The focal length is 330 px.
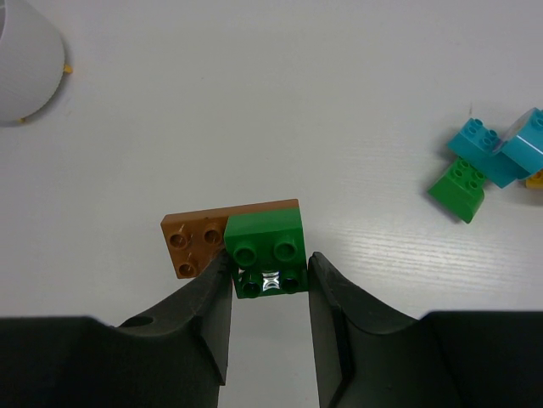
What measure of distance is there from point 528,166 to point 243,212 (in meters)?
0.241

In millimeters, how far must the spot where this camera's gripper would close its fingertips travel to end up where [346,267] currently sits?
199

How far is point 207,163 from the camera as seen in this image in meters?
0.370

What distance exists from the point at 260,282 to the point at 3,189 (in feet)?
1.417

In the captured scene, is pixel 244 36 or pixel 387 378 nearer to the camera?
pixel 387 378

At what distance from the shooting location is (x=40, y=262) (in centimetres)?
38.7

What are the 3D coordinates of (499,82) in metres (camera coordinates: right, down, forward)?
(0.225, -0.125, 0.331)

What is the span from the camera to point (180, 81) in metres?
0.390

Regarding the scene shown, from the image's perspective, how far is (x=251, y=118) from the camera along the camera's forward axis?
369 mm

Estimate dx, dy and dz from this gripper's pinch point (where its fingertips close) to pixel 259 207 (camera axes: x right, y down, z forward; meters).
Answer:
(-0.006, -0.023, 0.005)

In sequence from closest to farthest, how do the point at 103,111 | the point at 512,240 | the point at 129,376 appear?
the point at 129,376 → the point at 512,240 → the point at 103,111

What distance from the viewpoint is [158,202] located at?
1.224 ft

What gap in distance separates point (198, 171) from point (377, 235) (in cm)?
20.3

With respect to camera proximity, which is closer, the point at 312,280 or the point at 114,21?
the point at 312,280

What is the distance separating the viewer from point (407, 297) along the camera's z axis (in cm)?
31.8

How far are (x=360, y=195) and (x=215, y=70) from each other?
21.8 centimetres

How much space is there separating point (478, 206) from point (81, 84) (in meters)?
0.466

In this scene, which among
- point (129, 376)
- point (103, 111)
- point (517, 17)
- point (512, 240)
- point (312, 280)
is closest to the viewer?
point (129, 376)

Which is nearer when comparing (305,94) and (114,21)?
(305,94)

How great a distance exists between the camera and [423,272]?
319mm

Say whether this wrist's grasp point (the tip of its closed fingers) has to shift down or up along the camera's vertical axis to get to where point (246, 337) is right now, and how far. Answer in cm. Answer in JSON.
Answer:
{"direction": "down", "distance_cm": 11.0}

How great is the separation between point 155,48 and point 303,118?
20.6 cm

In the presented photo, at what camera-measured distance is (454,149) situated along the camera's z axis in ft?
0.984

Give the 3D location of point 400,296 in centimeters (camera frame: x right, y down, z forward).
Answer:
(12.0, 8.6, 31.9)

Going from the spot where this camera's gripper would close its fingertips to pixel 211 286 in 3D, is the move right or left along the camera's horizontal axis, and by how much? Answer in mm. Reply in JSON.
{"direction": "left", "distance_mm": 17}

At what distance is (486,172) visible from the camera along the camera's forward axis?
0.960 ft

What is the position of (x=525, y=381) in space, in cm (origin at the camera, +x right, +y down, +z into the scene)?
(2.2, 1.6, 2.9)
